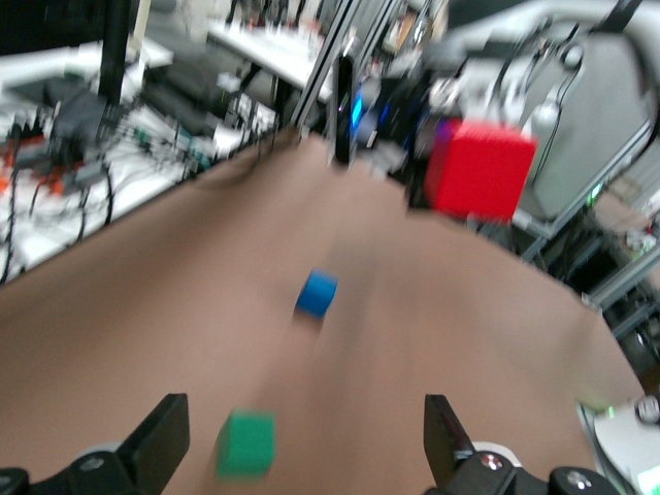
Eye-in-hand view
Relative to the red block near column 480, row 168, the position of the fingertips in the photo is lower.
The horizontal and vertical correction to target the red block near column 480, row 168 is 11 cm to the right and 11 cm up.
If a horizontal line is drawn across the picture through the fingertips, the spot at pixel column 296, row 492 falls below it.
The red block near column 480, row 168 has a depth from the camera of 27 cm.
